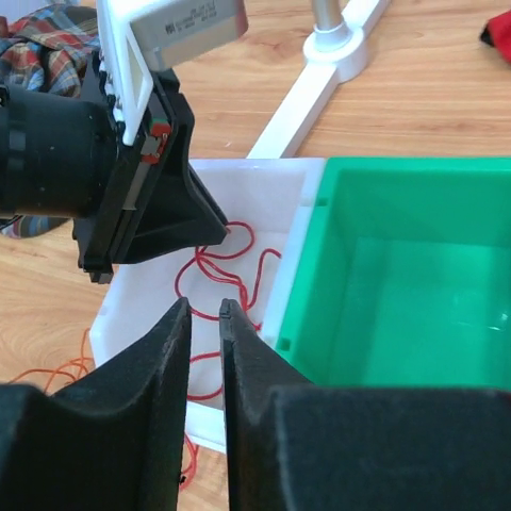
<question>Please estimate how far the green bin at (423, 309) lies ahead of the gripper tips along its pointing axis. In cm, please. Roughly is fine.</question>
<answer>8 centimetres.</answer>
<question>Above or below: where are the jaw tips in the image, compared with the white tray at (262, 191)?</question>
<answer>Below.</answer>
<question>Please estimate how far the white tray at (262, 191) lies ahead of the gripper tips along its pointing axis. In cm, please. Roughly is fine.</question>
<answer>16 centimetres.</answer>
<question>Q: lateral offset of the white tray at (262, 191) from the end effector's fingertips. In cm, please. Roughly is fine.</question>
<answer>3 centimetres to the right.</answer>
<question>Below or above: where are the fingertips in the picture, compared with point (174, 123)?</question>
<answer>Below.</answer>
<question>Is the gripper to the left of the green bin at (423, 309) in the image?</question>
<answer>Yes.</answer>
